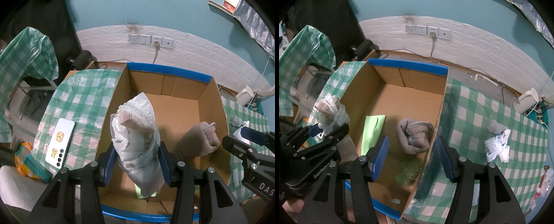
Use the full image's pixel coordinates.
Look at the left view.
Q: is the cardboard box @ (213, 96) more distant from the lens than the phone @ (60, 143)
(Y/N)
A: N.
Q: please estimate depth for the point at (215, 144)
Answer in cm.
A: 15.6 cm.
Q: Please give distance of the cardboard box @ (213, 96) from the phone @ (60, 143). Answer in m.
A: 0.441 m.
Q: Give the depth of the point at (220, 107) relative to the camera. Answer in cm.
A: 17.1 cm.
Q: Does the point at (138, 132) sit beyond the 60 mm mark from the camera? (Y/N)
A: Y.
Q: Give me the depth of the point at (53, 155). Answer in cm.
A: 23.1 cm.
